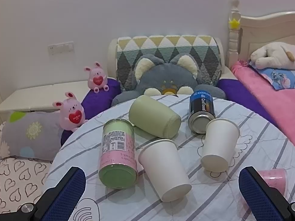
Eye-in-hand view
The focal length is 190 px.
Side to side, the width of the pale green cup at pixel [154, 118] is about 7.1 cm.
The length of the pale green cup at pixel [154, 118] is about 11.8 cm.
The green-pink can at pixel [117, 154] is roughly 6.0 cm across.
